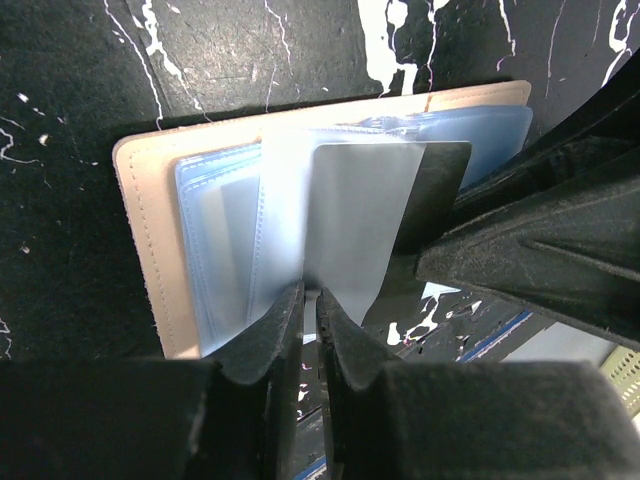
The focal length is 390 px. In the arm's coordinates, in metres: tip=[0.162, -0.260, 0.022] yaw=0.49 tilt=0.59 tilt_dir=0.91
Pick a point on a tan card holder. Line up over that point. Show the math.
Tan card holder: at (145, 159)
Where the gripper would land: (296, 278)
Gap right in the image ≈ -0.043 m
Gap up in the image ≈ 0.062 m
Image right, in the arm's axes = (cos(yaw), sin(yaw)) = (cos(0.49), sin(0.49)) = (0.882, 0.471)
Image up, in the arm's axes = (-sin(yaw), cos(yaw)) = (-0.471, 0.882)
Move = gap right × image right + gap up × image up = -0.043 × (0.882, 0.471) + 0.062 × (-0.471, 0.882) = (-0.067, 0.034) m
Target = tip + move = (0.162, -0.260) + (-0.067, 0.034) = (0.095, -0.226) m
Length of the move = √((-0.067)² + 0.034²) = 0.075 m
Lined up already (within 0.02 m)? 0.075 ≥ 0.02, so no
